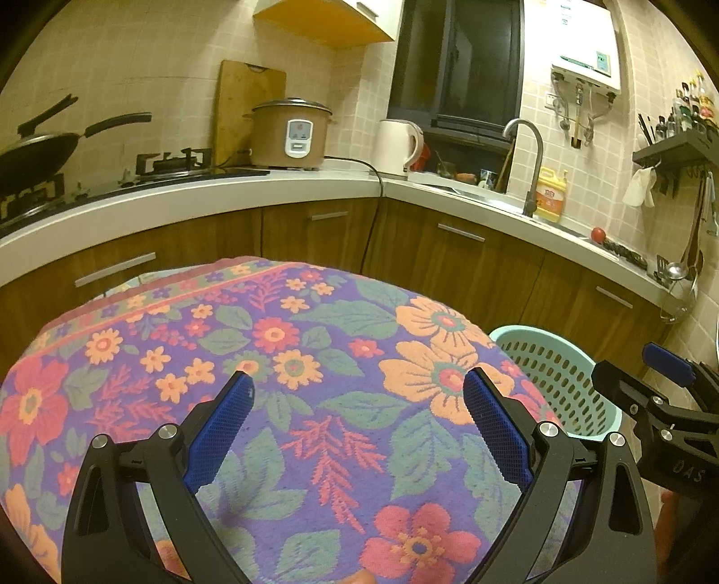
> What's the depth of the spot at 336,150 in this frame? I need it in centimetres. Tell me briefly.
Looking through the camera, the spot at 336,150 is about 122 centimetres away.
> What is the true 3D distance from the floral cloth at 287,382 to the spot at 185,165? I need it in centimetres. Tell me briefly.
The distance separating the floral cloth at 287,382 and the spot at 185,165 is roughly 60 centimetres.
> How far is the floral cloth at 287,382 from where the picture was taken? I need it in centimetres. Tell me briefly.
The floral cloth at 287,382 lies at roughly 21 centimetres from the camera.
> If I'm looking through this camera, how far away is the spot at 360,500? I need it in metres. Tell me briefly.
Looking through the camera, the spot at 360,500 is about 0.13 metres away.
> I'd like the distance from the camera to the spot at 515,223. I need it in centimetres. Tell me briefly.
The distance between the lens and the spot at 515,223 is 63 centimetres.
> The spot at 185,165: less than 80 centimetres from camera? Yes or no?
Yes
